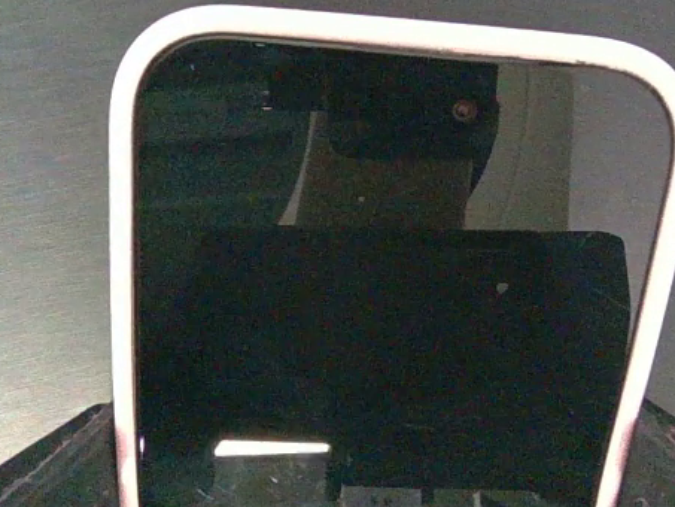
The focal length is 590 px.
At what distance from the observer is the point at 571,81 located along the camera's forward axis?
0.076 m

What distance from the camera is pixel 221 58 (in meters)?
0.076

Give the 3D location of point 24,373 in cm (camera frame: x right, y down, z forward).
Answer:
(-5.1, 2.0, 9.7)

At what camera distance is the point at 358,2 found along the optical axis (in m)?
0.079

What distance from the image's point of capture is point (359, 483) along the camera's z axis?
3.73 inches

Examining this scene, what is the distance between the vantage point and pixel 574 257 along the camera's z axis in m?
0.084

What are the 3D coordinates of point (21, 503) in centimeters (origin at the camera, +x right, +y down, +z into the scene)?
(-3.5, 2.7, 6.5)

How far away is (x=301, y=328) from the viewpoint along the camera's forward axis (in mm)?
87

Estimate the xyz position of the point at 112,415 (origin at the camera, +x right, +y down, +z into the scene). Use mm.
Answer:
(-33, 24, 87)

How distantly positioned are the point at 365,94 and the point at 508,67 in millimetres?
19

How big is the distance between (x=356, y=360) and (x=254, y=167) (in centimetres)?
3.3

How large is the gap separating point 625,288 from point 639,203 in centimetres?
1.3

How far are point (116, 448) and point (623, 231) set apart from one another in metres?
0.080

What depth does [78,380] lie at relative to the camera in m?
0.097

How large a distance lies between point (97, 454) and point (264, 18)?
6.3cm

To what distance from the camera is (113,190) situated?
0.079 metres

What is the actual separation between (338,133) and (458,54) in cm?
1.9

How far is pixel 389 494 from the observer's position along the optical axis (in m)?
0.095
